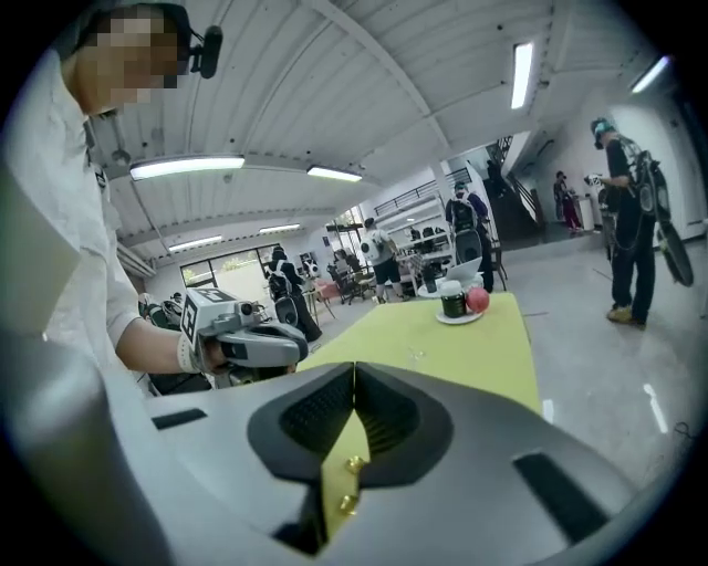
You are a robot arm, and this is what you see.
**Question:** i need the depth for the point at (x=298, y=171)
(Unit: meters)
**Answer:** I'd estimate 2.18 metres.

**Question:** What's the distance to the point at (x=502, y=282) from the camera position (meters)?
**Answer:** It's about 2.06 metres away.

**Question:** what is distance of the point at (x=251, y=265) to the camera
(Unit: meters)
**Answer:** Roughly 4.35 metres.

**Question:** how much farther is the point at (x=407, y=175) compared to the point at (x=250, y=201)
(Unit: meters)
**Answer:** 0.53 metres farther.

